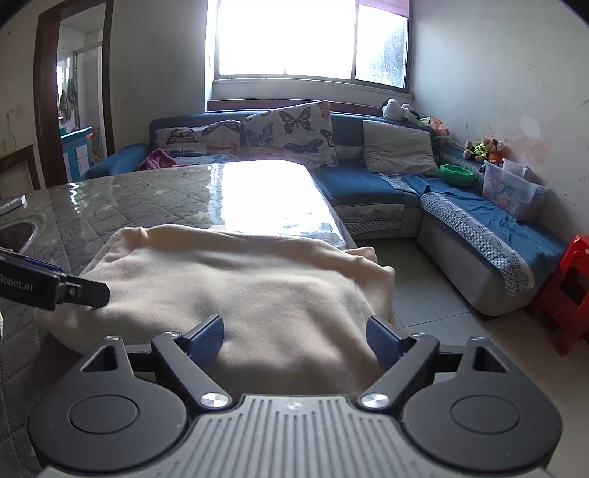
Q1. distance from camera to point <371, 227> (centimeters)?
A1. 151.2 centimeters.

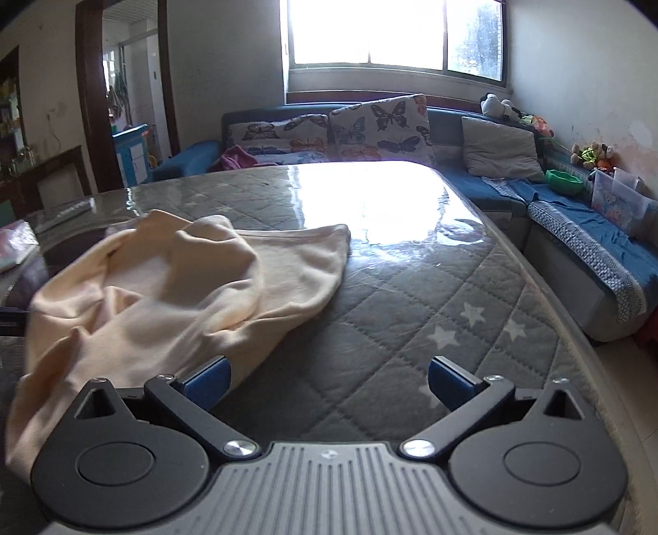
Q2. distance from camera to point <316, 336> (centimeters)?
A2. 21.0 centimeters.

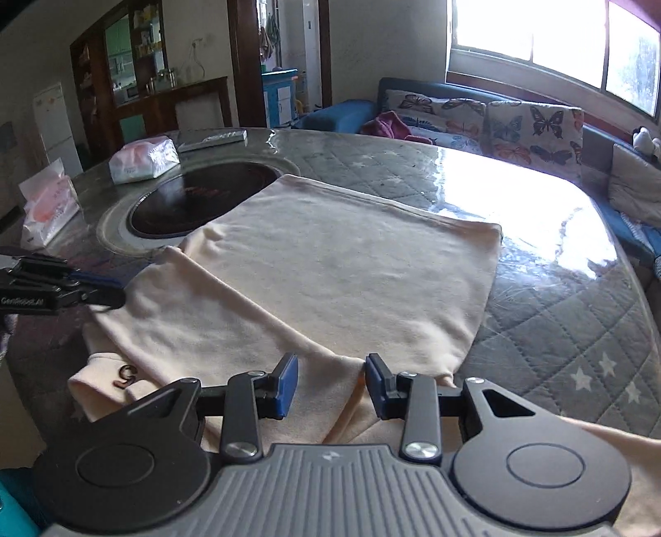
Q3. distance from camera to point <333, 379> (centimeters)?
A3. 17.2 centimeters.

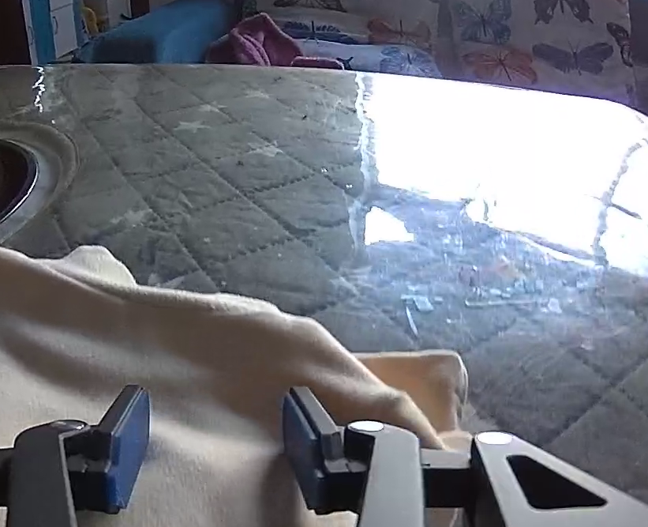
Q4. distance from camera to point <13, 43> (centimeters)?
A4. 222.2 centimeters.

